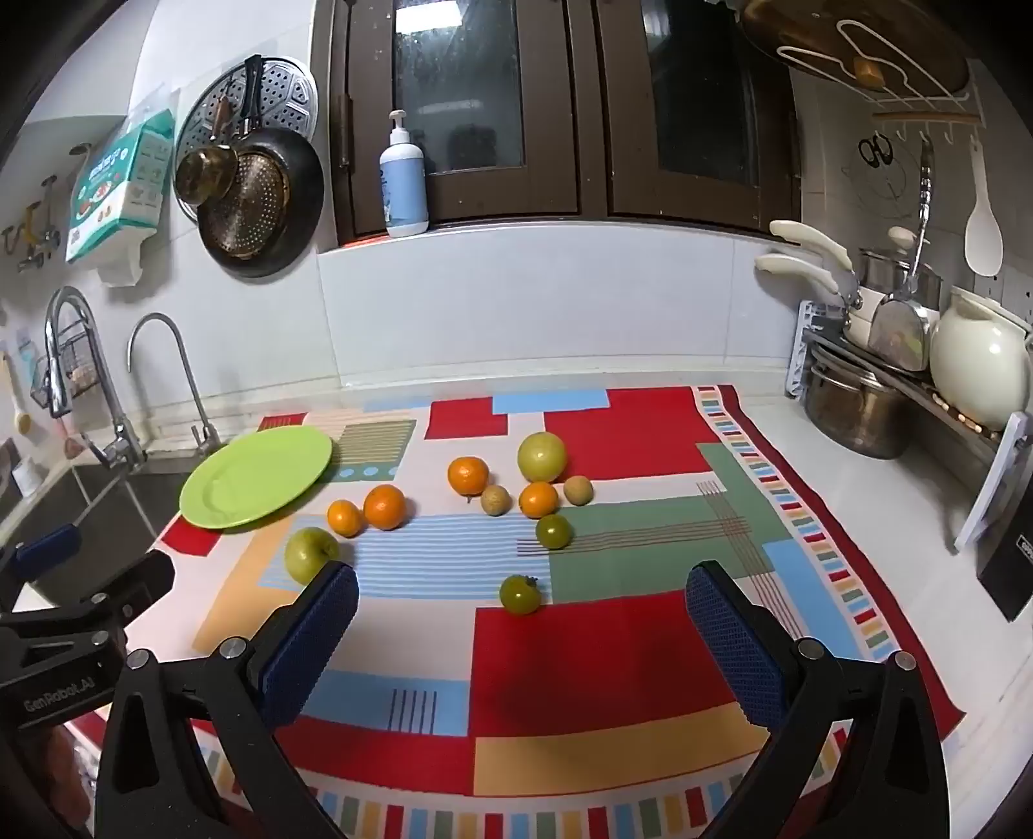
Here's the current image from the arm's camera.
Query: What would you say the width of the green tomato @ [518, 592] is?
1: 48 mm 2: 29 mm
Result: 2
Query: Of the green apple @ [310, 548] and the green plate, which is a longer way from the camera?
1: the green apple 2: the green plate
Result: 2
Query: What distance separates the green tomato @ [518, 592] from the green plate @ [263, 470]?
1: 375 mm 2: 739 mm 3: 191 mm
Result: 1
